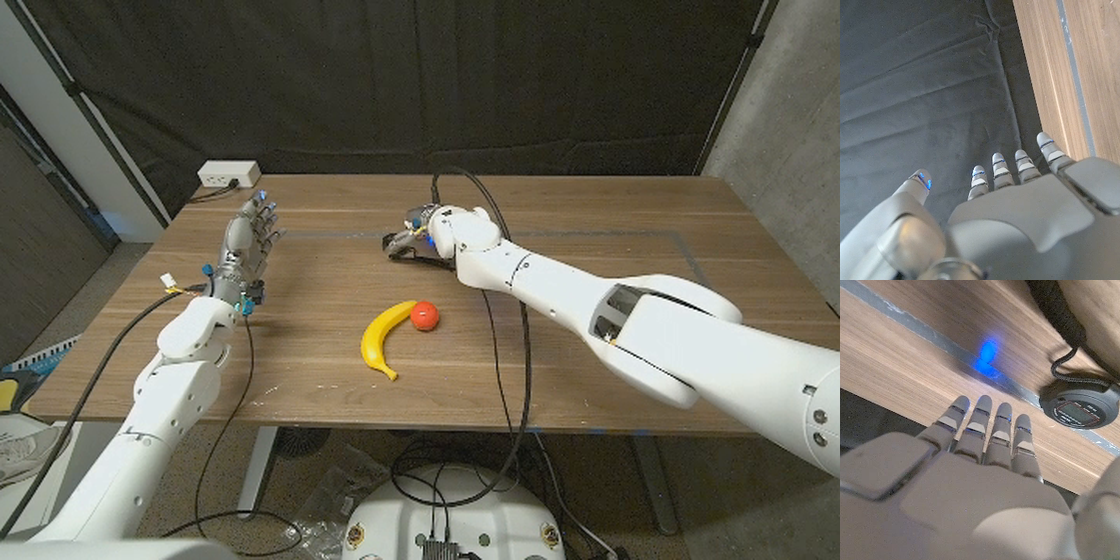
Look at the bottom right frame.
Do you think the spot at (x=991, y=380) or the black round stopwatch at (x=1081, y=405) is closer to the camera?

black round stopwatch at (x=1081, y=405)

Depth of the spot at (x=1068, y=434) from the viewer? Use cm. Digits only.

23.9

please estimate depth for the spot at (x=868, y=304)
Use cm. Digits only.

17.6

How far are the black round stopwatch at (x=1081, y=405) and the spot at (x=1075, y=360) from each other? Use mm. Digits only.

33

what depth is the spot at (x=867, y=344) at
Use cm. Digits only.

22.8

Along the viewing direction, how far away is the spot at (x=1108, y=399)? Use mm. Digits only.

140

